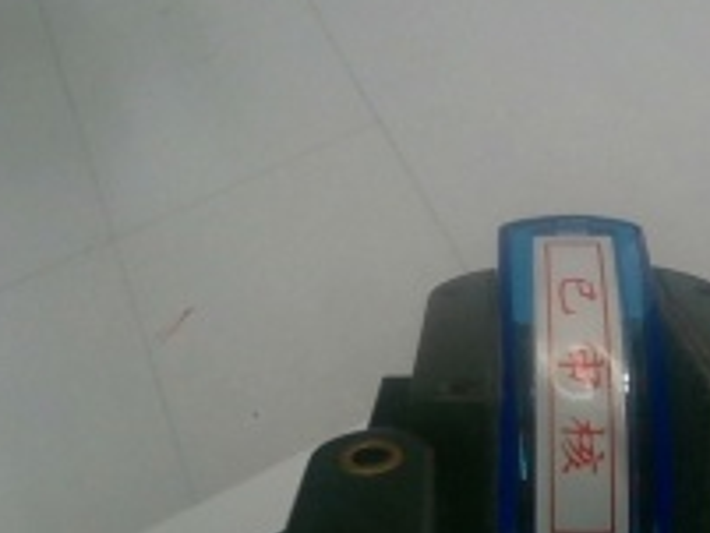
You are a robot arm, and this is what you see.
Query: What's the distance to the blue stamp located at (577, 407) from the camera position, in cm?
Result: It's roughly 7.8cm from the lens.
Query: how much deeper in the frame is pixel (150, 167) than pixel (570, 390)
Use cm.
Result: 19.4cm more distance.
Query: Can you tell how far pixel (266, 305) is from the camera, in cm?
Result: About 23.3cm.
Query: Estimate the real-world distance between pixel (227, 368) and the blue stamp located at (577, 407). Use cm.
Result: Estimated: 15.9cm.
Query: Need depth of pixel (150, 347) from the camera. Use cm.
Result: It's about 23.6cm away.
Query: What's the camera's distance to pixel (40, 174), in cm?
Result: The camera is 28.2cm from pixel (40, 174).
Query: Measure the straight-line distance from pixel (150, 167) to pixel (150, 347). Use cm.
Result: About 6.8cm.
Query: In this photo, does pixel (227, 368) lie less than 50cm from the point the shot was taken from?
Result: Yes
